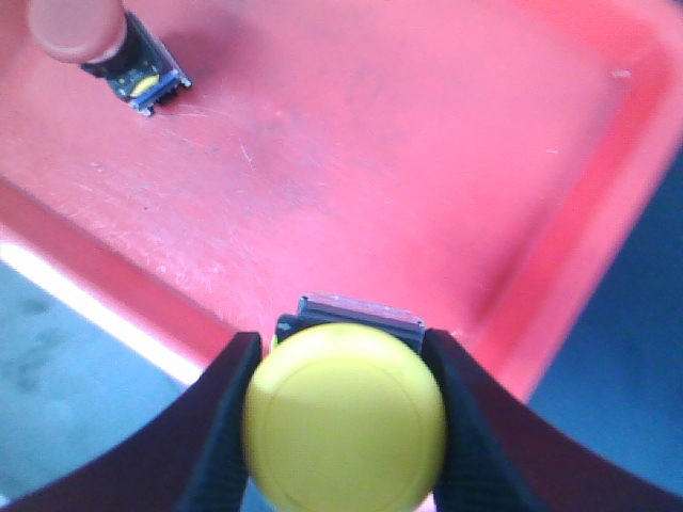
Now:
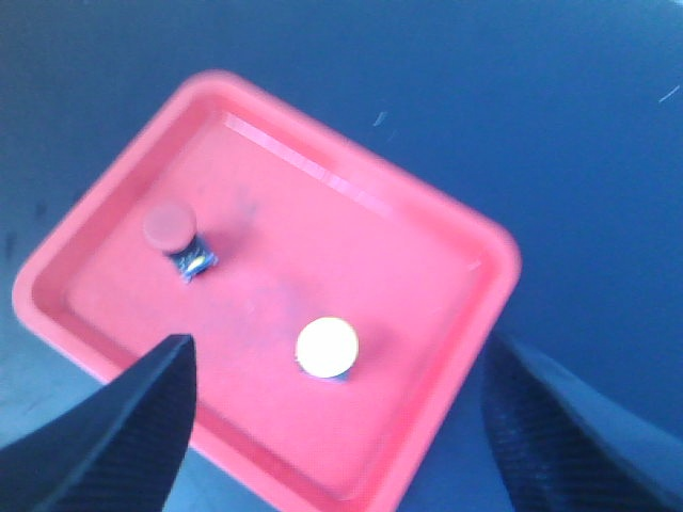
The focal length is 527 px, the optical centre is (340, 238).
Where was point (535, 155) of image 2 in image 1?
out of view
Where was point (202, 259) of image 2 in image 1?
[155, 78]
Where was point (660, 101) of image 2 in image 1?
out of view
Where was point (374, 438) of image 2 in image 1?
hidden
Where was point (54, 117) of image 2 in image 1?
out of view
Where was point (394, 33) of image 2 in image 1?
out of view
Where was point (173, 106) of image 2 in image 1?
out of view
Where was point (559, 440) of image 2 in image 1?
on the gripper
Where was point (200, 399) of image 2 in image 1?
[181, 294]
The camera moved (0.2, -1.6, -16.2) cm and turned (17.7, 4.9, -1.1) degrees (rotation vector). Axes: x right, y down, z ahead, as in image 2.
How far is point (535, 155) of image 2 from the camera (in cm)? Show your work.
Same point in image 1: out of view, so can't triangulate
Estimated depth ≈ 49.5 cm
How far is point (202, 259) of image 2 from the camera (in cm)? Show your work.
Same point in image 1: (155, 78)
Lens distortion: small
With the camera's turn undone = (155, 78) rotated by (-17.7, -4.9, 1.1) degrees = (114, 239)
Shift in x = 114 - 202 = -88 px
Pixels from centre = 114 - 340 = -226 px
Depth = (focal length · move right - pixels from centre · move ahead) / shift = (527 · 0.2 - (-226) · (-16.2)) / (-88) = (105.4 - 3661.2) / (-88) = -3555.8 / (-88) = 40.4 cm
